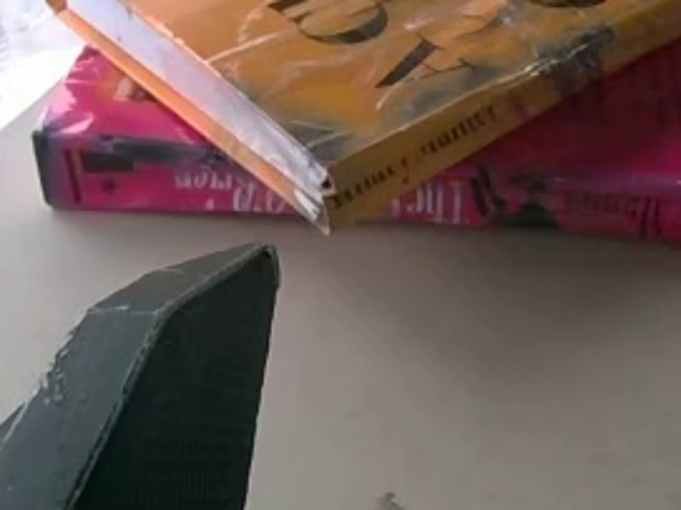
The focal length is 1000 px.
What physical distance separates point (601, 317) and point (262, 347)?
0.557ft

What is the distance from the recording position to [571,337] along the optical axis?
24.9 centimetres

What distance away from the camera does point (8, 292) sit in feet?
0.884

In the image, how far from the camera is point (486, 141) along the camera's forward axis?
0.841ft

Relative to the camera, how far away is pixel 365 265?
27.2 cm

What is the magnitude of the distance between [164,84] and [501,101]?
9.1cm

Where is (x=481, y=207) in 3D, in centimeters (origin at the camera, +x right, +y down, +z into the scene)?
(3.9, -1.3, 27.2)

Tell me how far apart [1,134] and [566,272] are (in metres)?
0.179

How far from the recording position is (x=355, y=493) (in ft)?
0.712

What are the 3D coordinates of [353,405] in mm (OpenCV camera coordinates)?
(4, 35, 236)

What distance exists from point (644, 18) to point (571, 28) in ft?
0.093

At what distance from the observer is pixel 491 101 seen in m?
0.252

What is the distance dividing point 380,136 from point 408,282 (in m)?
0.047

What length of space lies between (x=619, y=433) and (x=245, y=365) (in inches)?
6.01

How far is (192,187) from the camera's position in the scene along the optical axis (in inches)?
11.03

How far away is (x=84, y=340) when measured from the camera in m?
0.077

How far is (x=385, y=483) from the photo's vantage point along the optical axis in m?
0.218

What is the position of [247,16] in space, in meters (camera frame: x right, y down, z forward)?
(-0.024, -0.065, 0.272)
